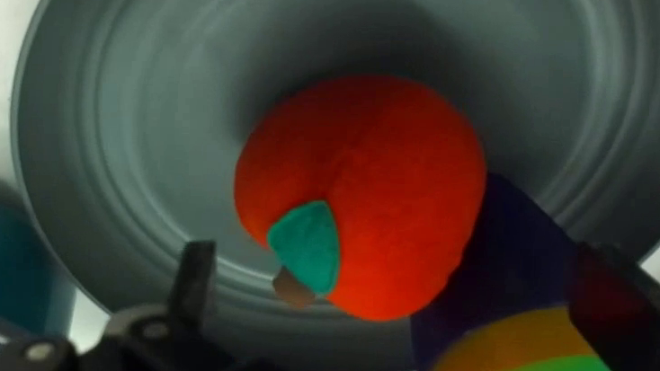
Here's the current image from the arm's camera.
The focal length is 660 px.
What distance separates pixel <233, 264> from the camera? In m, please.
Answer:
0.286 m
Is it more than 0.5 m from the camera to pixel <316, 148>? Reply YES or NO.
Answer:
NO
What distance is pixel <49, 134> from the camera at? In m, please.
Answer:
0.214 m
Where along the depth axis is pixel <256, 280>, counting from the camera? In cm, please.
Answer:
29.2 cm
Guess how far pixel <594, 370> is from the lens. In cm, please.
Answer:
20.8 cm
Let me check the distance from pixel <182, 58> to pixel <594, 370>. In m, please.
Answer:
0.163 m
